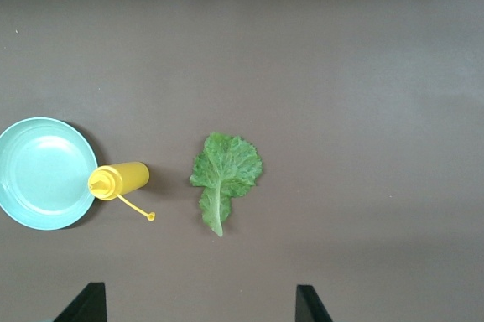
In a photo editor, should I drag the yellow squeeze bottle located at (111, 181) left or right to bring it horizontally closer to the leaf?
Right

Which way, left or right in the image, would the yellow squeeze bottle located at (111, 181) be shoved if the leaf were pushed straight into it?
Left

